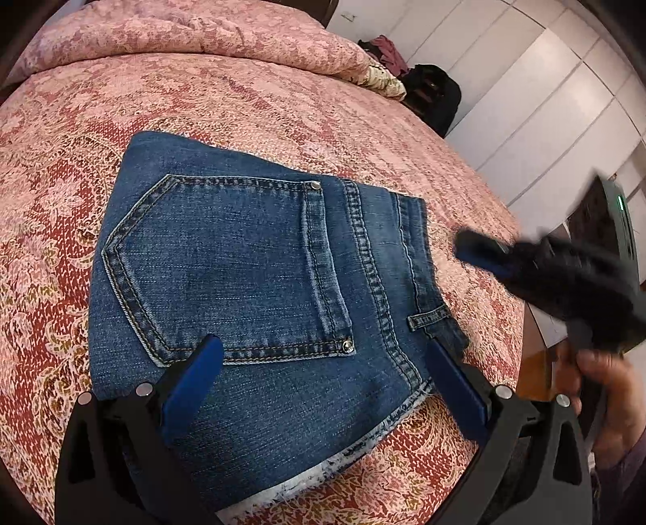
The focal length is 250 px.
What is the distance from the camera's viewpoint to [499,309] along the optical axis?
1.060 feet

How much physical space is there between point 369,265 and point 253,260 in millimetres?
86

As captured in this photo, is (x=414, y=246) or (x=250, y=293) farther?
(x=414, y=246)

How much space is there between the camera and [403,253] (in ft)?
0.69

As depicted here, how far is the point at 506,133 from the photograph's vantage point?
141.3 centimetres

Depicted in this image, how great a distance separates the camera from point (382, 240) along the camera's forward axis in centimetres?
20.1

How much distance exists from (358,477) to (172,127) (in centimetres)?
33.5

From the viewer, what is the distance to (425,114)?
1.63 m

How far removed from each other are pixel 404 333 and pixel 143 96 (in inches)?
16.10

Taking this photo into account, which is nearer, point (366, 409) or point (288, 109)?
point (366, 409)

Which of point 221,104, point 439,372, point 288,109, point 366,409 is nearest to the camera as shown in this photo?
point 439,372

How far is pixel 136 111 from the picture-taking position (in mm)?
184

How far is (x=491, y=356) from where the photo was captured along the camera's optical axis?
24.4 centimetres

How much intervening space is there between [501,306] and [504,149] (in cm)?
202.6

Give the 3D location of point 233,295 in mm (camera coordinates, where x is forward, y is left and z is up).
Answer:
(126, 47, -13)

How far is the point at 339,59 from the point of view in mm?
652

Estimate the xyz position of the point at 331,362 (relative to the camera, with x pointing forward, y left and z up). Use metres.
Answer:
(0.136, -0.005, -0.052)

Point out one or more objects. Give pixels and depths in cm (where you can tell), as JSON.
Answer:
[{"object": "rolled pink quilt", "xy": [201, 36]}, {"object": "blue denim pants", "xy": [258, 291], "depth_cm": 13.5}, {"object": "black bag", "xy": [436, 96], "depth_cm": 150.4}, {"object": "pink bedspread", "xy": [242, 101], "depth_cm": 29.9}]
